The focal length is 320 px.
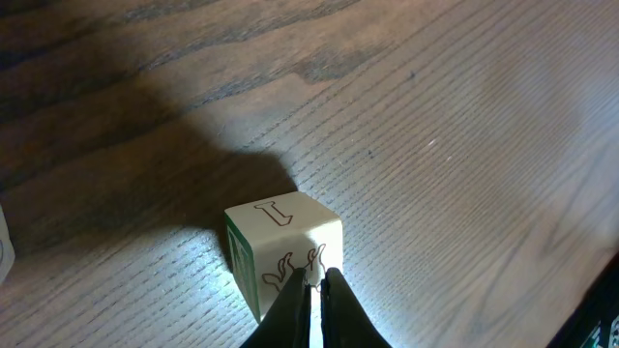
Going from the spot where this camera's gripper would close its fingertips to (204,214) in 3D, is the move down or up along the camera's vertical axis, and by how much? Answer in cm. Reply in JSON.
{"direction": "up", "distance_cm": 2.0}

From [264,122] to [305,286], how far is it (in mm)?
55

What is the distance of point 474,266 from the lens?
207 mm

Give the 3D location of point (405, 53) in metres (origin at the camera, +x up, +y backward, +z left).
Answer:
(0.050, -0.130, -0.039)

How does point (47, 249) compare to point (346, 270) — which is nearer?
point (47, 249)

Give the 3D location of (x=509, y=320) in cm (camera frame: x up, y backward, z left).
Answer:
(-12.3, -26.2, -16.6)

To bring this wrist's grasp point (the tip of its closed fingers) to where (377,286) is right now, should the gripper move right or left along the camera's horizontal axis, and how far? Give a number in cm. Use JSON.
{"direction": "right", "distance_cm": 3.5}

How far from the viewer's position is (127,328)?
10.3cm

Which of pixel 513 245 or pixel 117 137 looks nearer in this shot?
pixel 117 137

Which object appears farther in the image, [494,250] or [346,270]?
[494,250]

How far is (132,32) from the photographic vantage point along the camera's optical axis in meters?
0.08

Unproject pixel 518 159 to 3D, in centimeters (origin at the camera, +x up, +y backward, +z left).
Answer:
(1.0, -19.9, -13.2)

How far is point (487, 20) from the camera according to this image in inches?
5.89

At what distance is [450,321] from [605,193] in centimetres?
21.8

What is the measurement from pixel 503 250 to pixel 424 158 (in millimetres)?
124

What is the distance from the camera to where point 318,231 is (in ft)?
0.32

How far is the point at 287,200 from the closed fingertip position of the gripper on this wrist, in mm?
32

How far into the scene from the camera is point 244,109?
10.3cm

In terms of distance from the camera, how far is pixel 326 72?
114mm

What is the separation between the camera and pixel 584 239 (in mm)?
299

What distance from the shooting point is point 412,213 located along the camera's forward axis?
160mm

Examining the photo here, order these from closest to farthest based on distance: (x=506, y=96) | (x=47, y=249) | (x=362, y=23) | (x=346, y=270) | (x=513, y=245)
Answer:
1. (x=47, y=249)
2. (x=362, y=23)
3. (x=346, y=270)
4. (x=506, y=96)
5. (x=513, y=245)

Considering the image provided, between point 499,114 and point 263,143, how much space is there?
0.462ft

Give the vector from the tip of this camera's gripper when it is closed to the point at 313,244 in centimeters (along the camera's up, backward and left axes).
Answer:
(1.2, -0.3, -0.2)

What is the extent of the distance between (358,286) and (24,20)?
152mm

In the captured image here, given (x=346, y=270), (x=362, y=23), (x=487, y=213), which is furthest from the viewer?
(x=487, y=213)
